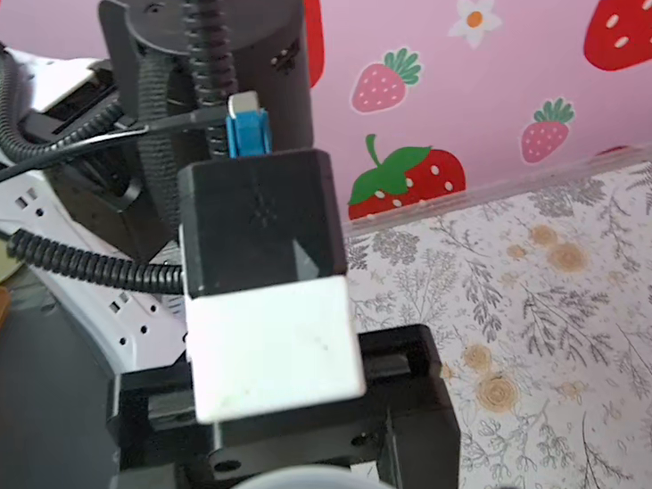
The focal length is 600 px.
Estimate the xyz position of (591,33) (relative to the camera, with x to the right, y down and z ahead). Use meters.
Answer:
(0.320, -0.239, 0.714)

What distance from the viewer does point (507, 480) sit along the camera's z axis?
551 millimetres

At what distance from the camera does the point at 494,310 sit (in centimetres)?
67.0

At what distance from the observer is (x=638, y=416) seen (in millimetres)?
561

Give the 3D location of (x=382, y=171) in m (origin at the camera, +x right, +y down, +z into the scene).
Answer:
(0.076, -0.096, 0.819)

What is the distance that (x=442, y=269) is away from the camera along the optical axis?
72.4cm

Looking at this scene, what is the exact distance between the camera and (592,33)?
714mm

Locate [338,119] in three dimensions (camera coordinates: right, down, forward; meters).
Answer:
(0.015, -0.151, 0.754)

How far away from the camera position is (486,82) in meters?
0.744

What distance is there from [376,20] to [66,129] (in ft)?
1.520

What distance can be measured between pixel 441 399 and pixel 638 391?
0.481 metres

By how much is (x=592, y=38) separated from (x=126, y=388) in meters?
0.715

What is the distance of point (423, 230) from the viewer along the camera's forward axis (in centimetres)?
77.2

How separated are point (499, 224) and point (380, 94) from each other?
8.32 inches

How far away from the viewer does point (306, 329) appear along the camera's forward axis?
0.111 meters

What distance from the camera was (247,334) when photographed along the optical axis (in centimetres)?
11.0
